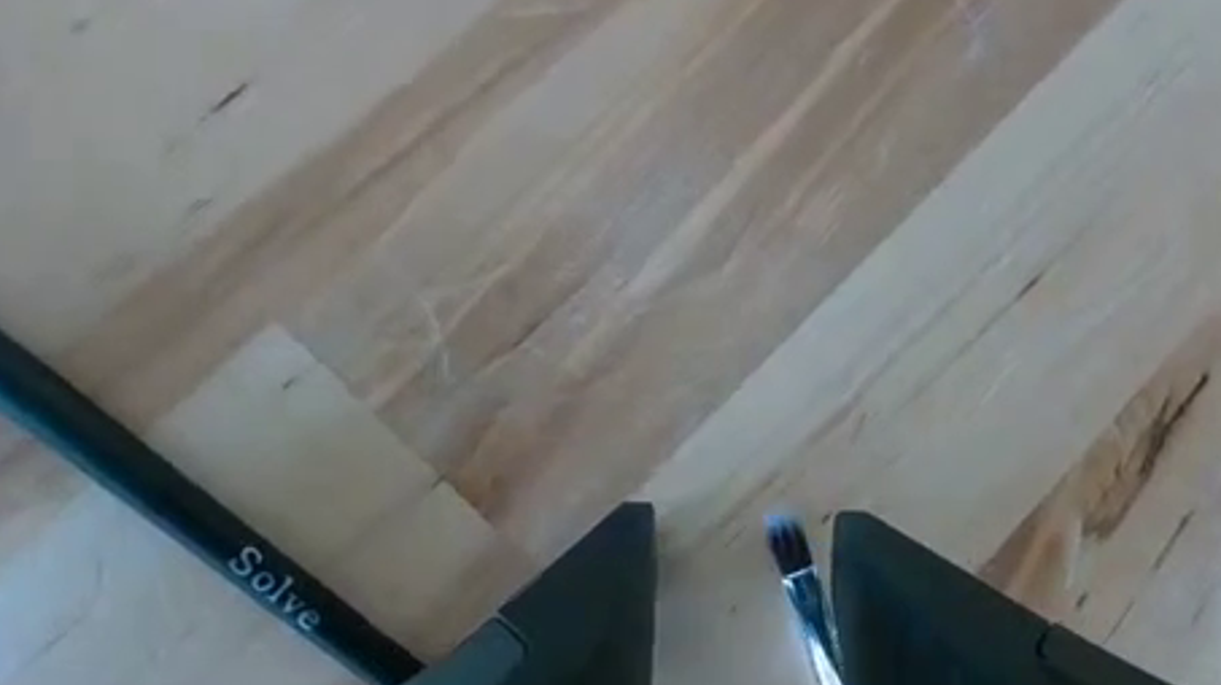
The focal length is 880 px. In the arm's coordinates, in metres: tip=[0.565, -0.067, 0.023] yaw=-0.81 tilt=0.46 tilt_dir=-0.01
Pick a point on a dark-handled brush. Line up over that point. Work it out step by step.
Dark-handled brush: pixel (79, 438)
Where the gripper would land: (758, 558)
Error right in the picture ≈ -0.073 m
Error up in the picture ≈ 0.017 m
Picture right, in the arm's axes = (cos(yaw), sin(yaw)) = (cos(-0.81), sin(-0.81)) = (0.689, -0.724)
Picture up, in the arm's axes = (-sin(yaw), cos(yaw)) = (0.724, 0.689)
Move = error right · picture right + error up · picture up = -0.073 · (0.689, -0.724) + 0.017 · (0.724, 0.689) = (-0.038, 0.065) m
Target = tip + move = (0.565, -0.067) + (-0.038, 0.065) = (0.527, -0.002) m
Length of the move = √((-0.038)² + 0.065²) = 0.075 m
Lined up already (within 0.02 m)? 0.075 ≥ 0.02, so no
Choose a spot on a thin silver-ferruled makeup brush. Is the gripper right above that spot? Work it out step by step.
Thin silver-ferruled makeup brush: pixel (812, 637)
Where the gripper would land: (758, 558)
Error right in the picture ≈ 0.004 m
Error up in the picture ≈ -0.010 m
Picture right, in the arm's axes = (cos(yaw), sin(yaw)) = (cos(-0.81), sin(-0.81)) = (0.689, -0.724)
Picture up, in the arm's axes = (-sin(yaw), cos(yaw)) = (0.724, 0.689)
Move = error right · picture right + error up · picture up = 0.004 · (0.689, -0.724) + (-0.010) · (0.724, 0.689) = (-0.004, -0.010) m
Target = tip + move = (0.565, -0.067) + (-0.004, -0.010) = (0.561, -0.077) m
Length of the move = √((-0.004)² + (-0.010)²) = 0.011 m
Lined up (within 0.02 m)? 0.011 < 0.02, so yes
